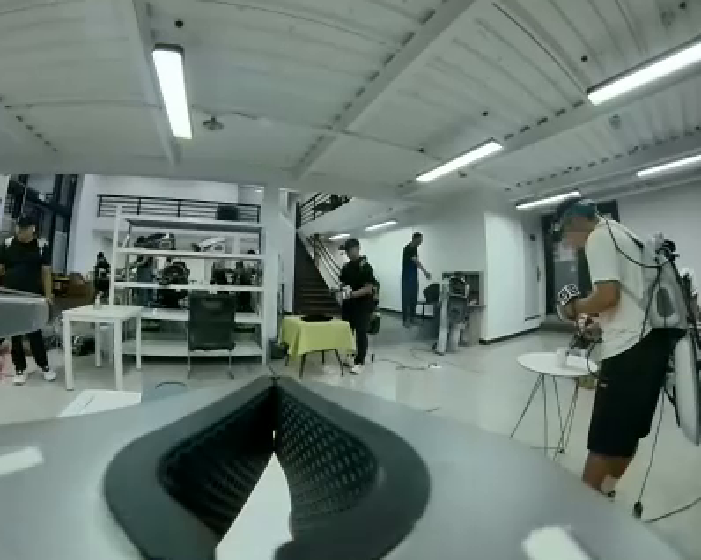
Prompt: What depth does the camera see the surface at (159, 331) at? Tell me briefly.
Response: 3.33 meters from the camera.

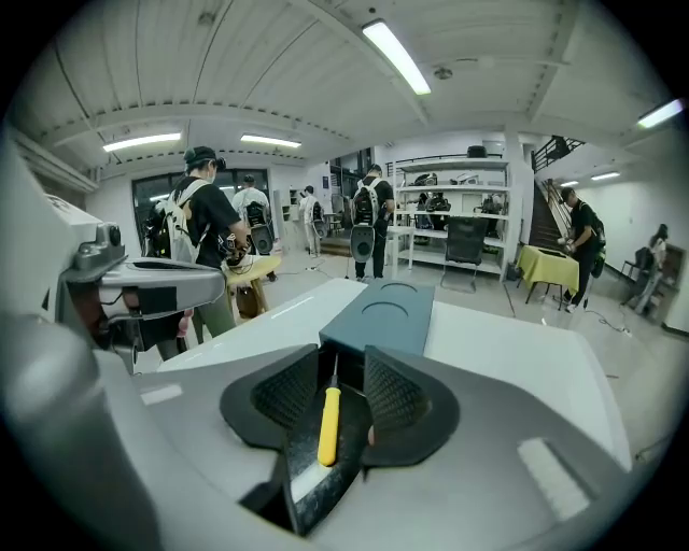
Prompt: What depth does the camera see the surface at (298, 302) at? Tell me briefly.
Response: 0.47 meters from the camera.

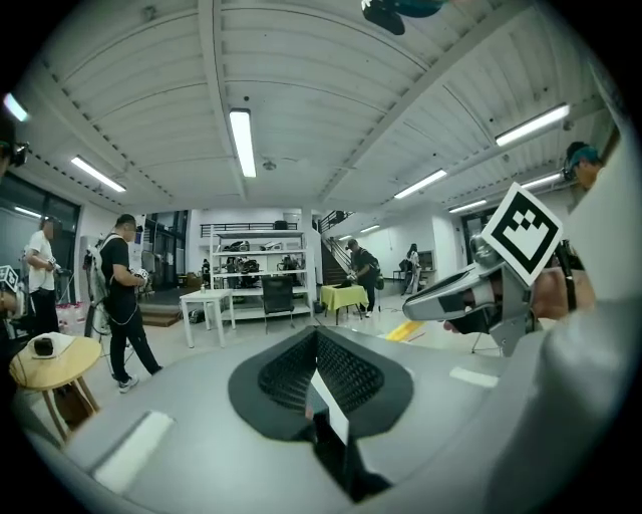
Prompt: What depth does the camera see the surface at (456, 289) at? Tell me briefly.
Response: 0.12 meters from the camera.

